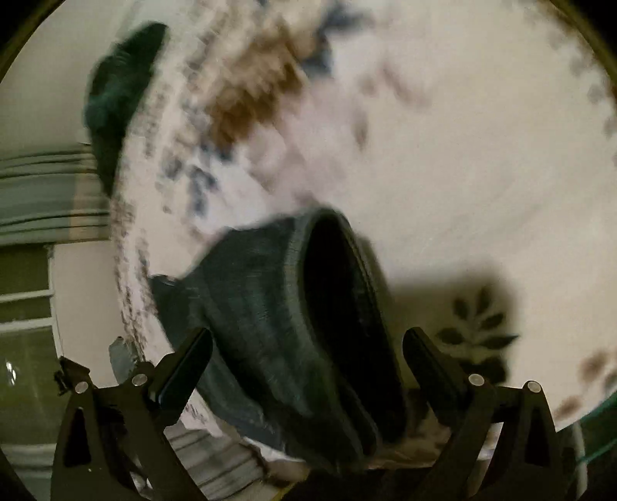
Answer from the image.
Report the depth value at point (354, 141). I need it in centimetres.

13

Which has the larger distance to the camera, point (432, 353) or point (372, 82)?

point (372, 82)

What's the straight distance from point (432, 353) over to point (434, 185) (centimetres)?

8

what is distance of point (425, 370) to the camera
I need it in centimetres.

8

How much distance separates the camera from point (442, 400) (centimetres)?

7

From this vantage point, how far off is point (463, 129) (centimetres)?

9

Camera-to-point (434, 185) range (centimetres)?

11

